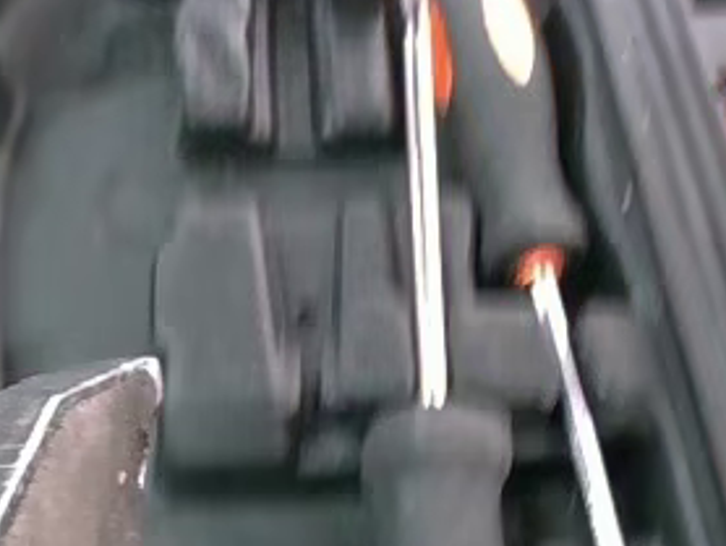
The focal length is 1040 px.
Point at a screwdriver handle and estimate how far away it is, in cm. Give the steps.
Position in the image: (494, 87)
Endpoints: (440, 113), (552, 89)
Apparent size = √((552 − 440)² + (113 − 89)²) = 115 px
Actual size ≈ 2.3 cm
Depth = focal length × actual size ÷ apparent size = 1040 × 2.3 ÷ 115 = 20.8 cm
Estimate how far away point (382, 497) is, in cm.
15.9
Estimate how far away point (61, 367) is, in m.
0.187
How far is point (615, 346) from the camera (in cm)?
17.5
